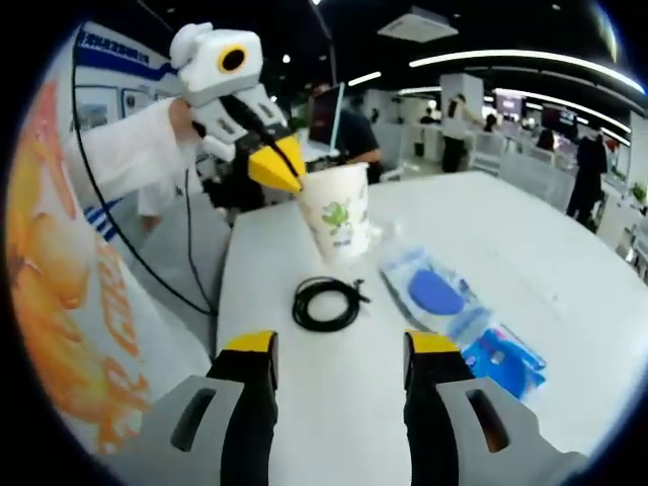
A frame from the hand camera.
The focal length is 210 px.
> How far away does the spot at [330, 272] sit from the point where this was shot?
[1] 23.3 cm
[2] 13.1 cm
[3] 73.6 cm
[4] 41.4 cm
4
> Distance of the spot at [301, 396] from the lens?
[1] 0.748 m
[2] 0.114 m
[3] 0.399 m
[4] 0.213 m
4
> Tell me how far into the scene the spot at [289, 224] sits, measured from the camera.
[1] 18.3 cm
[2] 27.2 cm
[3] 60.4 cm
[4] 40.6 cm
3
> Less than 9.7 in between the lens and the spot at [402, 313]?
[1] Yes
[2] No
2
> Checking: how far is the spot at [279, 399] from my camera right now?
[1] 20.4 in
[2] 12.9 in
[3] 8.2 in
3
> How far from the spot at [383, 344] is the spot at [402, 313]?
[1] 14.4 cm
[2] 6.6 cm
2
